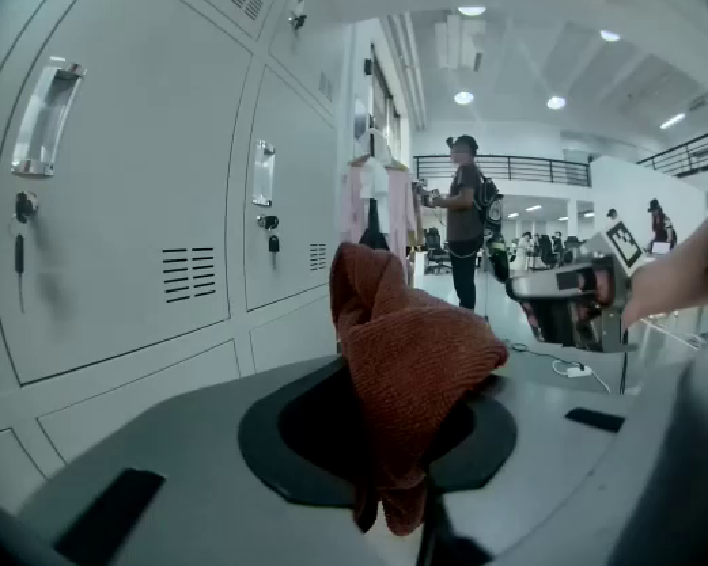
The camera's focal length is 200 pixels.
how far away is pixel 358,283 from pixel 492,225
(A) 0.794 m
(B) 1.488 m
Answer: (B) 1.488 m
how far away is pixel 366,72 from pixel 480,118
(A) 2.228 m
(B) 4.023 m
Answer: (B) 4.023 m
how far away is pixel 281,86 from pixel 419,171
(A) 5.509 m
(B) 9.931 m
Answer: (A) 5.509 m
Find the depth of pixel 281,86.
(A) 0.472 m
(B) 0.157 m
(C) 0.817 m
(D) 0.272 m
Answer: (D) 0.272 m
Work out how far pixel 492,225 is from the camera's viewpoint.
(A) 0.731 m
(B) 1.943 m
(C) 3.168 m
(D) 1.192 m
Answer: (D) 1.192 m
